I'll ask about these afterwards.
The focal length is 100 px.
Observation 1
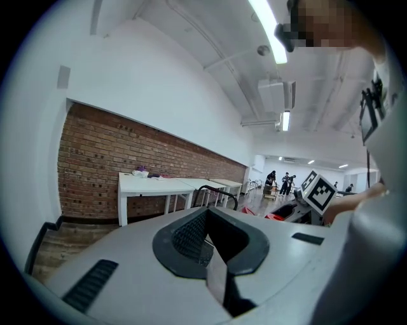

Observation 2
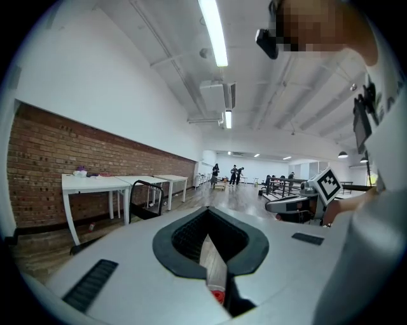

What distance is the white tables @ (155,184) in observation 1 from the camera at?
91 cm
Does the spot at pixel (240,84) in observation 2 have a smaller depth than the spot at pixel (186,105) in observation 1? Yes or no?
no
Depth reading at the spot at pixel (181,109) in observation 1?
137 cm
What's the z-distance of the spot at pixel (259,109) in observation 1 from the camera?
277 cm
